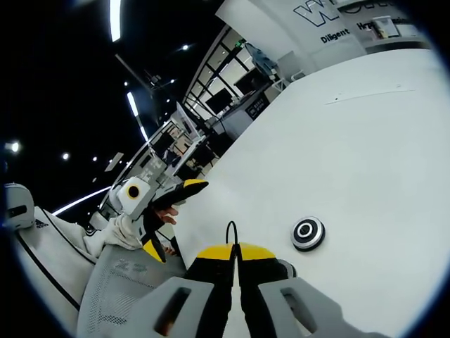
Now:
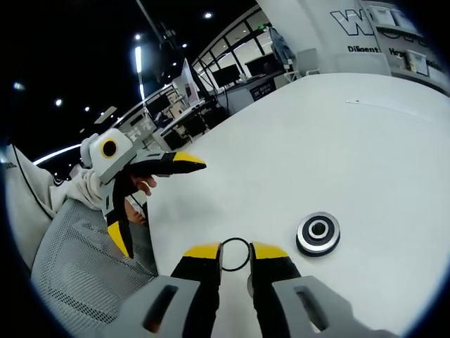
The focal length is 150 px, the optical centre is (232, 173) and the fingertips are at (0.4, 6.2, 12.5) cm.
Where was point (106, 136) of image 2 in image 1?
[128, 183]
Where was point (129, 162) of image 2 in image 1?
[151, 200]
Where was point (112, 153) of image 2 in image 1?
[136, 195]
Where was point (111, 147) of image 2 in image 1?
[134, 190]
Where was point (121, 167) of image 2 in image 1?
[146, 204]
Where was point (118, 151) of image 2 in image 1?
[140, 192]
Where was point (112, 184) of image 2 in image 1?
[142, 219]
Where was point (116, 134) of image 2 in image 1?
[136, 180]
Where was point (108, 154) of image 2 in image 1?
[133, 196]
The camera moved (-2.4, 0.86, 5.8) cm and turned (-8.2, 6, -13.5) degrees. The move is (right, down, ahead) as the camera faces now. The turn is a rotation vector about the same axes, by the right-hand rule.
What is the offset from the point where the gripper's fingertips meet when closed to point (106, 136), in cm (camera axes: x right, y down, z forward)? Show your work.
Match in image 1: (128, 183)
Lens distortion: too large to triangulate
Estimated depth ≈ 15.3 cm
Right of the camera ≈ -18.1 cm
Down from the camera ≈ -5.3 cm
From the fingertips = (right, down, depth) - fingertips = (-18.1, -5.3, 15.3) - (0.4, 6.2, 12.5) = (-18.5, -11.5, 2.8) cm
Would closing now pinch that exact spot? no
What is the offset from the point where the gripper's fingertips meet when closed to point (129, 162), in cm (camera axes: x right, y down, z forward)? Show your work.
Match in image 1: (151, 200)
Lens distortion: too large to triangulate
Estimated depth ≈ 19.9 cm
Right of the camera ≈ -16.5 cm
Down from the camera ≈ -1.8 cm
From the fingertips = (right, down, depth) - fingertips = (-16.5, -1.8, 19.9) - (0.4, 6.2, 12.5) = (-16.9, -8.0, 7.4) cm
Would closing now pinch that exact spot? no
